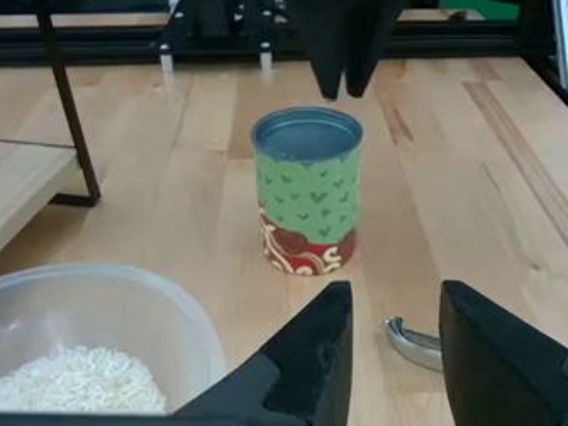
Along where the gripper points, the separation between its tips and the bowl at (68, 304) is six inches.
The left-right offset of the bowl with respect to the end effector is six inches left.
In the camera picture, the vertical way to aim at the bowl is down.
